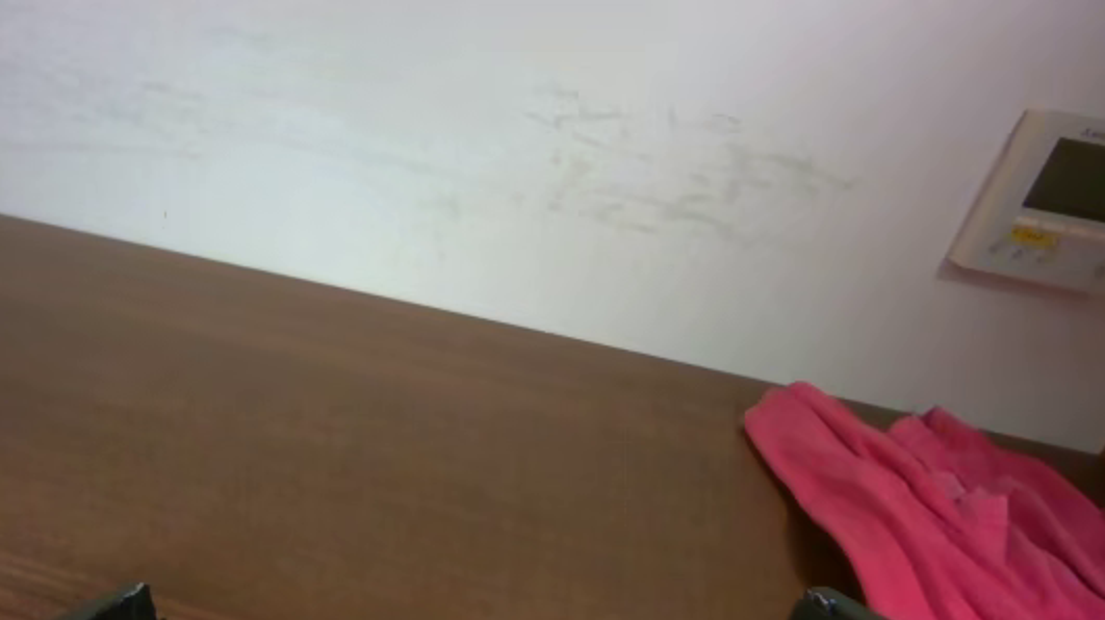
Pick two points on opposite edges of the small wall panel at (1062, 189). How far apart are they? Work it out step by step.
True size ≈ 12.9 cm
Edges: (1045, 283), (1077, 115)
Apparent size = sqrt((1077 - 1045)^2 + (283 - 115)^2) = 171 px
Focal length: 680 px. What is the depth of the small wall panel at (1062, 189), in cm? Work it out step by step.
Distance = focal length * true size / apparent size = 680 * 12.9 / 171 = 51.3 cm
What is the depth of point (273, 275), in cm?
63.3
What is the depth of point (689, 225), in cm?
57.0
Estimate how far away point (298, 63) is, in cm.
55.1
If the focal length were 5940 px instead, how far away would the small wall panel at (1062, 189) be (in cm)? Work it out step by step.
Distance = focal length * true size / apparent size = 5940 * 12.9 / 171 = 448.1 cm
